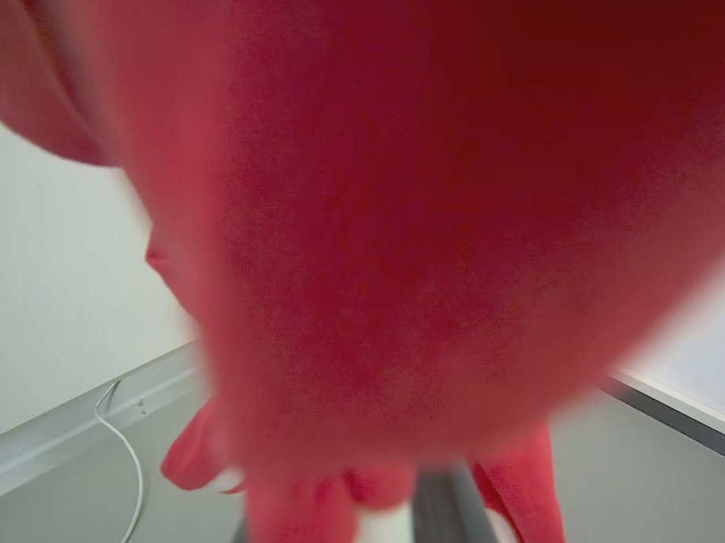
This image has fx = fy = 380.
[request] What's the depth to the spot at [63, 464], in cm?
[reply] The distance between the lens and the spot at [63, 464] is 56.3 cm.
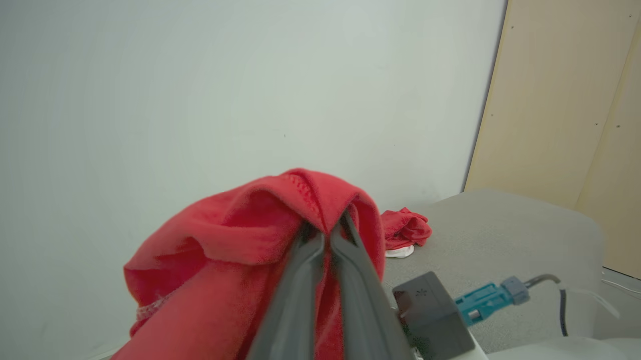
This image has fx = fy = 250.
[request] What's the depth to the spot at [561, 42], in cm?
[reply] The distance between the lens and the spot at [561, 42] is 102.4 cm.
